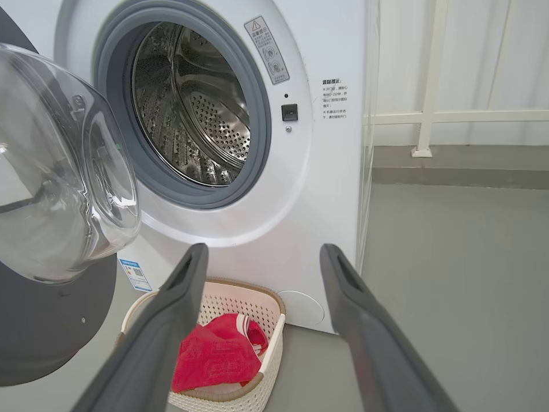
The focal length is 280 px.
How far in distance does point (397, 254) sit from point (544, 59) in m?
0.932

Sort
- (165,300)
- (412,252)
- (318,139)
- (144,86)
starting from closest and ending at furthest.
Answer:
(165,300), (318,139), (144,86), (412,252)

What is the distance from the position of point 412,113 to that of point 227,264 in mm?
1051

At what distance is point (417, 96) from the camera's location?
4.110ft

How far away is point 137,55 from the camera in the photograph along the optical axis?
1.744ft

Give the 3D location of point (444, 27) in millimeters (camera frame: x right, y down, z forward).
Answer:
(577, -609, 1031)

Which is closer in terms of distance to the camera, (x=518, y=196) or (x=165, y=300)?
(x=165, y=300)

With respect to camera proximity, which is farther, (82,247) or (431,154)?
(431,154)

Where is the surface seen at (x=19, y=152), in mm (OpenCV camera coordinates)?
(-236, -50, 242)

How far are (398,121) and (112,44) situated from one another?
1.130m

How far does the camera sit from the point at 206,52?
2.515ft

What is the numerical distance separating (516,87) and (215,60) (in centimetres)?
113.6

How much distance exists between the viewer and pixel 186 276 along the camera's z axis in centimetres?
8.4

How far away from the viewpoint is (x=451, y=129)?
1318mm

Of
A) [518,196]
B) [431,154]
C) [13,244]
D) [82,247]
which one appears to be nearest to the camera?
[13,244]

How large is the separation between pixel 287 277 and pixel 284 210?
150 mm

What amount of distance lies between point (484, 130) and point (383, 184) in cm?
49.8

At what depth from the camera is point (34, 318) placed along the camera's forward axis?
0.247m

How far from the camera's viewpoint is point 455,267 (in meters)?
0.765

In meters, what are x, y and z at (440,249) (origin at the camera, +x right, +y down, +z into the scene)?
(0.476, 0.127, 0.835)

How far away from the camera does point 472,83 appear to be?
1177 millimetres

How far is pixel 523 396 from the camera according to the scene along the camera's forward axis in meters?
0.468

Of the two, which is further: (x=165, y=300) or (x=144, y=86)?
(x=144, y=86)
